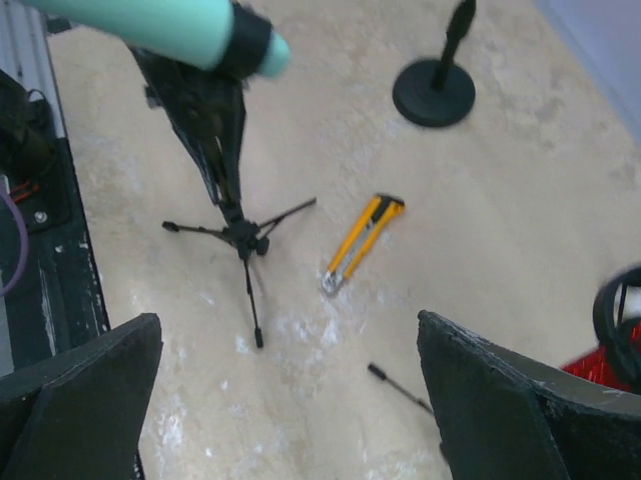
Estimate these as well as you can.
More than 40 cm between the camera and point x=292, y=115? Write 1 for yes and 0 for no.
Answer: 1
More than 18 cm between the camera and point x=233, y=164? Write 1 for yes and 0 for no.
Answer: 1
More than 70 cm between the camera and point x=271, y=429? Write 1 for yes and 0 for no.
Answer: 0
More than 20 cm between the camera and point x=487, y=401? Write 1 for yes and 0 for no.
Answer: 0
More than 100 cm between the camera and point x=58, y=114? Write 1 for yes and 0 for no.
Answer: 0
